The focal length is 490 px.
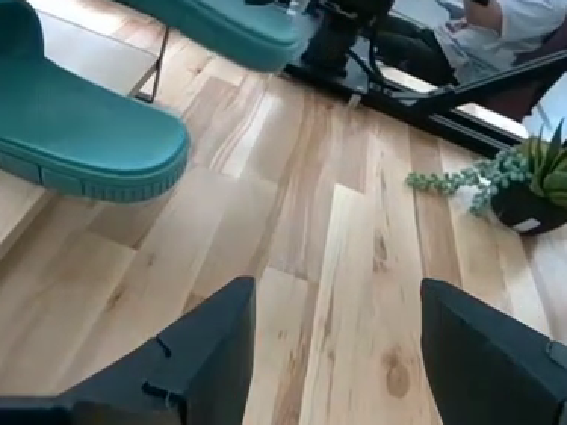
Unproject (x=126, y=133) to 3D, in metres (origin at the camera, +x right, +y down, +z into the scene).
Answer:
(-0.097, -0.049, 0.307)

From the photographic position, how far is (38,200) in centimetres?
30.0

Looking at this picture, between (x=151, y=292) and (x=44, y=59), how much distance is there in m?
0.178

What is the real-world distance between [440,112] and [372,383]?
0.442 metres

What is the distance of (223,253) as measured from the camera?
37.9cm

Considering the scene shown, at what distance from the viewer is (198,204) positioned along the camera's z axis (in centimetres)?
41.0

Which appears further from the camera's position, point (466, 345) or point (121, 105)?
point (121, 105)

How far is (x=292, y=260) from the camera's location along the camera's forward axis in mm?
399

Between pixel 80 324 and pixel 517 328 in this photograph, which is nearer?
pixel 517 328

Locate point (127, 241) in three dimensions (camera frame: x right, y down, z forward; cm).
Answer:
(-11.2, 2.1, 35.6)

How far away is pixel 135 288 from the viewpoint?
0.330 metres

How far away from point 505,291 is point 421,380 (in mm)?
169

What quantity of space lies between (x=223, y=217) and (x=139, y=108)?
11.7cm

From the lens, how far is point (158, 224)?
379mm

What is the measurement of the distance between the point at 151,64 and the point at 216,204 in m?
0.152

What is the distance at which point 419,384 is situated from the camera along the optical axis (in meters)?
0.349

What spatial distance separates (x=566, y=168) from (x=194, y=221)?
14.94 inches

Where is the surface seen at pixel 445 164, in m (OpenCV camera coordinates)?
(0.209, -0.062, 0.625)

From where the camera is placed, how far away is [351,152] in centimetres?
56.5

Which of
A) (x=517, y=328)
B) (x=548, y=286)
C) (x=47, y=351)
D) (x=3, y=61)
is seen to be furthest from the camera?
(x=548, y=286)

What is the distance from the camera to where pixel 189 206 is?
40.5 centimetres

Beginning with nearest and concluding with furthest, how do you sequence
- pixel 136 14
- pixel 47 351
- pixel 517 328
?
pixel 517 328 < pixel 47 351 < pixel 136 14

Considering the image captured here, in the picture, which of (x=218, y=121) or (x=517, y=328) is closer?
(x=517, y=328)
